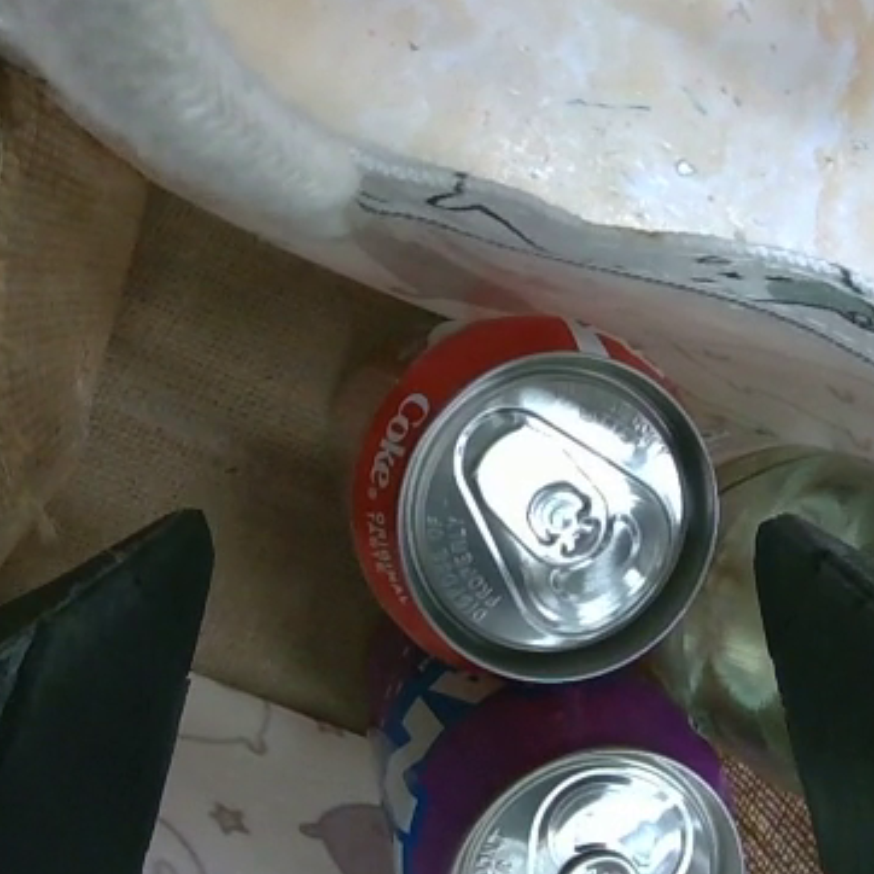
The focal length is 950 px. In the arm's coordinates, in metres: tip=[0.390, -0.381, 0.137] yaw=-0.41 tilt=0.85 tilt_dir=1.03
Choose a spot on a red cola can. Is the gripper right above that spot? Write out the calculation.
Red cola can: pixel (532, 472)
Spot straight below the gripper: (483, 539)
Error right in the image ≈ 0.007 m
Error up in the image ≈ 0.011 m
Image right, in the arm's axes = (cos(yaw), sin(yaw)) = (cos(-0.41), sin(-0.41)) = (0.917, -0.399)
Image up, in the arm's axes = (-sin(yaw), cos(yaw)) = (0.399, 0.917)
Move = error right · image right + error up · image up = 0.007 · (0.917, -0.399) + 0.011 · (0.399, 0.917) = (0.011, 0.007) m
Target = tip + move = (0.390, -0.381) + (0.011, 0.007) = (0.401, -0.374) m
Length of the move = √(0.011² + 0.007²) = 0.013 m
Lined up (within 0.02 m)? 0.013 < 0.02, so yes
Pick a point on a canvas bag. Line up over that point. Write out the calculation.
Canvas bag: pixel (119, 363)
Spot straight below the gripper: (483, 539)
Error right in the image ≈ -0.081 m
Error up in the image ≈ 0.030 m
Image right, in the arm's axes = (cos(yaw), sin(yaw)) = (cos(-0.41), sin(-0.41)) = (0.917, -0.399)
Image up, in the arm's axes = (-sin(yaw), cos(yaw)) = (0.399, 0.917)
Move = error right · image right + error up · image up = -0.081 · (0.917, -0.399) + 0.030 · (0.399, 0.917) = (-0.062, 0.060) m
Target = tip + move = (0.390, -0.381) + (-0.062, 0.060) = (0.328, -0.321) m
Length of the move = √((-0.062)² + 0.060²) = 0.086 m
Lined up before moving (within 0.02 m)? 0.086 ≥ 0.02, so no
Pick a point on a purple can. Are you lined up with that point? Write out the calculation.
Purple can: pixel (570, 863)
Spot straight below the gripper: (483, 539)
Error right in the image ≈ 0.015 m
Error up in the image ≈ -0.057 m
Image right, in the arm's axes = (cos(yaw), sin(yaw)) = (cos(-0.41), sin(-0.41)) = (0.917, -0.399)
Image up, in the arm's axes = (-sin(yaw), cos(yaw)) = (0.399, 0.917)
Move = error right · image right + error up · image up = 0.015 · (0.917, -0.399) + (-0.057) · (0.399, 0.917) = (-0.009, -0.058) m
Target = tip + move = (0.390, -0.381) + (-0.009, -0.058) = (0.381, -0.439) m
Length of the move = √((-0.009)² + (-0.058)²) = 0.059 m
Lined up (within 0.02 m)? 0.059 ≥ 0.02, so no
